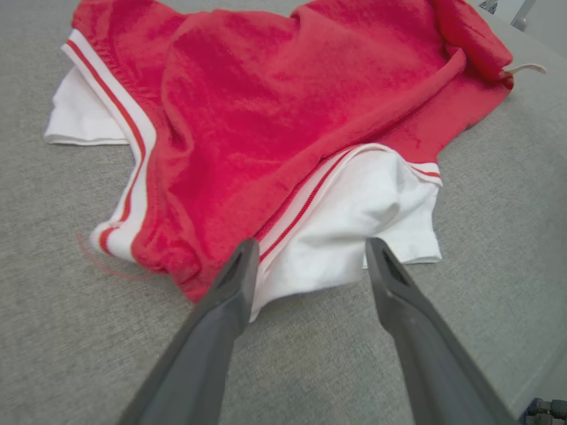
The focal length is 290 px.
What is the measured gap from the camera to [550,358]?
0.449ft

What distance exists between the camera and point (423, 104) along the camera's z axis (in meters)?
0.215

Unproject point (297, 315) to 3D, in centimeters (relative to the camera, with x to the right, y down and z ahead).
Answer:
(0.6, 4.7, 13.0)

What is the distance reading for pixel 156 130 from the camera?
0.546 feet

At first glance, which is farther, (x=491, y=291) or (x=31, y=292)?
(x=491, y=291)

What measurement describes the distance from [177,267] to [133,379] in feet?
0.153

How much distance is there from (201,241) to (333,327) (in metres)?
0.070

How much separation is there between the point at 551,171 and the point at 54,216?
1.127ft

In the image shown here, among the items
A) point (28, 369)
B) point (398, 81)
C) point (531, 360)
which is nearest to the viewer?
point (28, 369)

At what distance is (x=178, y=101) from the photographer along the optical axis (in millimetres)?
161

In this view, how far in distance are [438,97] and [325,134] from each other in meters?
0.121

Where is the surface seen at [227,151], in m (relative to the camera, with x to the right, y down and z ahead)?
(-0.030, -0.032, 0.161)

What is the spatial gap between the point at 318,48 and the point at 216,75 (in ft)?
0.246

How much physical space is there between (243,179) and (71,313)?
3.58 inches

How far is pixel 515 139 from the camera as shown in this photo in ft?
0.770

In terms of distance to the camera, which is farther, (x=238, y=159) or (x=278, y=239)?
(x=238, y=159)

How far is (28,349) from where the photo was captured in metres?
0.110

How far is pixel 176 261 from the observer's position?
0.354 ft

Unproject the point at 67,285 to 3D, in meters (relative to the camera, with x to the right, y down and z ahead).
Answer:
(-0.087, 0.030, 0.123)

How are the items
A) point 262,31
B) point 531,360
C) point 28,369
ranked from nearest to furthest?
1. point 28,369
2. point 531,360
3. point 262,31

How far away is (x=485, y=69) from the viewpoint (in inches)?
9.21

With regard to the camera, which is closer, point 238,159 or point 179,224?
point 179,224

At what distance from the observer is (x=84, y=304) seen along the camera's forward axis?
4.74 inches
